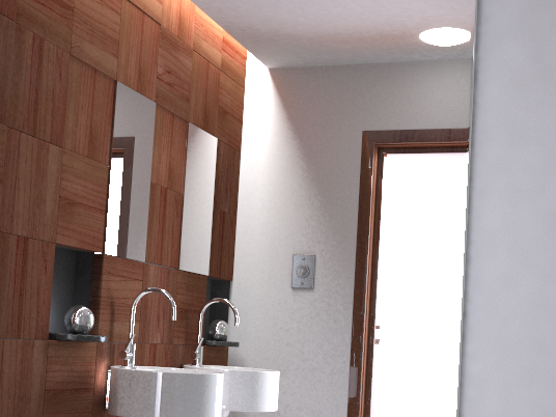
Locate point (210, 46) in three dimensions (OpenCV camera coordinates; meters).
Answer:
(-0.14, -0.32, 1.86)

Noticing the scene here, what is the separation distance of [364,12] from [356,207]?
1.21 ft

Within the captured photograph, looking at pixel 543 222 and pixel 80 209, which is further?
pixel 80 209

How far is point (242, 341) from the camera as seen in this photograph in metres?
1.75

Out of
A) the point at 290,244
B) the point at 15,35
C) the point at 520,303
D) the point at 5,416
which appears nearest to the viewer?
the point at 520,303

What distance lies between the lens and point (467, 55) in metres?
1.69

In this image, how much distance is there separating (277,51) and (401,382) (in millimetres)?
677

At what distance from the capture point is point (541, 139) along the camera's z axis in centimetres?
165

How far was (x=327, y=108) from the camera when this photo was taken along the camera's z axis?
1.76 metres

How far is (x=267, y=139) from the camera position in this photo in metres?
1.79

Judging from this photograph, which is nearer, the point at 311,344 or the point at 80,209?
the point at 311,344

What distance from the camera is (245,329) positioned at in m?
1.75

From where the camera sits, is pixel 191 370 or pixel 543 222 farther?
pixel 191 370

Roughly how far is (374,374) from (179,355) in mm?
390

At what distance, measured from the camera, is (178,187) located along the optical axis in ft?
6.04

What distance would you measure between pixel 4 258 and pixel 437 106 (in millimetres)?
957

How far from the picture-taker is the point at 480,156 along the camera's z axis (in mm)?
1678

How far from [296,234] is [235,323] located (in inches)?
8.1

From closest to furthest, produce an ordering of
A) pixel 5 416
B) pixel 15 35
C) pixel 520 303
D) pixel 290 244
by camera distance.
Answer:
1. pixel 520 303
2. pixel 290 244
3. pixel 5 416
4. pixel 15 35

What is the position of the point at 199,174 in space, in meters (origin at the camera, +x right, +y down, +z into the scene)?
(-0.16, -0.07, 1.83)

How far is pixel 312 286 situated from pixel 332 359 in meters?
0.14

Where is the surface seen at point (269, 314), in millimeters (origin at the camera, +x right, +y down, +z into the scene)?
(-17, 202, 1738)

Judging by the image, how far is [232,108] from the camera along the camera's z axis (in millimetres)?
1828
